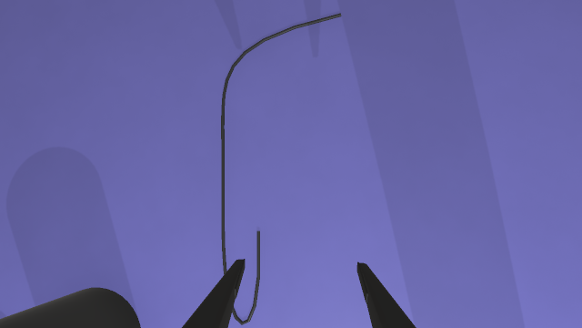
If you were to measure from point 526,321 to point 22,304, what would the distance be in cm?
43.6

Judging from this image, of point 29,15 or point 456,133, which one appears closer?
point 456,133

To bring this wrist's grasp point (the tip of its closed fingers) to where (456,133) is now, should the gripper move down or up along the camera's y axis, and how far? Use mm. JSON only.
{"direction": "up", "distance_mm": 76}

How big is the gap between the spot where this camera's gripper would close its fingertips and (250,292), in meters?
0.14

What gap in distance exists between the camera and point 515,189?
0.28 meters

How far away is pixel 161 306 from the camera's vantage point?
30.3 centimetres

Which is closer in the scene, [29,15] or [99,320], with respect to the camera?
[99,320]

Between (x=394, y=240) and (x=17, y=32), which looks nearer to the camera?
(x=394, y=240)

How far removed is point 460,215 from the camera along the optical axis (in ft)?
0.92

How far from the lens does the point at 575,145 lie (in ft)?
0.91

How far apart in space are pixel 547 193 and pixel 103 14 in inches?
17.06

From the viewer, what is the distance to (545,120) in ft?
0.92

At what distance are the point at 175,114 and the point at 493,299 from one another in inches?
12.31

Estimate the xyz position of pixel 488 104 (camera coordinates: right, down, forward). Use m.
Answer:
(0.166, -0.050, 0.288)

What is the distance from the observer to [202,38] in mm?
326

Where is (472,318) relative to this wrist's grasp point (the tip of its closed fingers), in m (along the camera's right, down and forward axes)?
(0.139, 0.072, 0.099)

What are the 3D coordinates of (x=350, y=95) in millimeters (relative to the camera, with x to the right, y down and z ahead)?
(52, -60, 303)

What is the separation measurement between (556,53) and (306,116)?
0.21 metres

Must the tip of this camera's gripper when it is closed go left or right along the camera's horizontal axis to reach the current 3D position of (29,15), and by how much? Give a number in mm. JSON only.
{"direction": "left", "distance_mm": 273}

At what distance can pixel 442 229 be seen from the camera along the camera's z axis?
28.2 centimetres

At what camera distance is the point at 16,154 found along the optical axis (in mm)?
337

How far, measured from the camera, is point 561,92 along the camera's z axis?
0.28m

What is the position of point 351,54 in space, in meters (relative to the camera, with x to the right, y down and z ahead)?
(0.054, -0.098, 0.306)

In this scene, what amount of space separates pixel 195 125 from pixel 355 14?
177 mm

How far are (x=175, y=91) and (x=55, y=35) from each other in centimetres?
14.5
